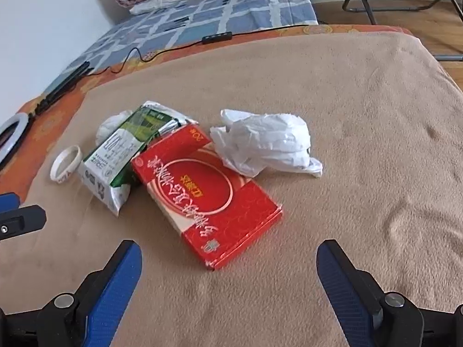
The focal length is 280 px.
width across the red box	2.7 inches
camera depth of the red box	9.1 inches
